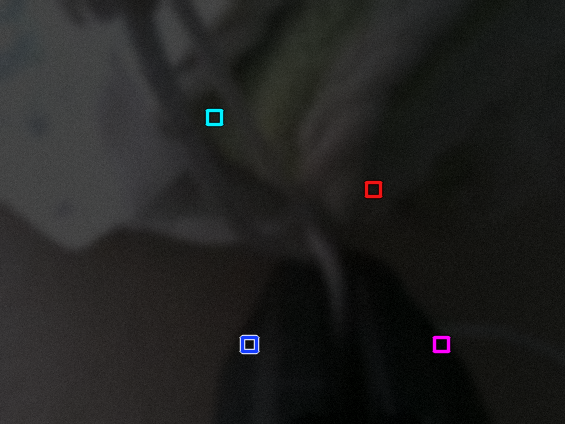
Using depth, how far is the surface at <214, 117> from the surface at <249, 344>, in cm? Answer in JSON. {"value_cm": 3.6}
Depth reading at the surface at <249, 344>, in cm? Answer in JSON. {"value_cm": 6.6}
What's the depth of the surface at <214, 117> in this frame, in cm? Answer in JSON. {"value_cm": 7.7}
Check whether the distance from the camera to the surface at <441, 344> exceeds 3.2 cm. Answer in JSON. {"value": true}
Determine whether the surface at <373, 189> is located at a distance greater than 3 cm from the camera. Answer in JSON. {"value": true}
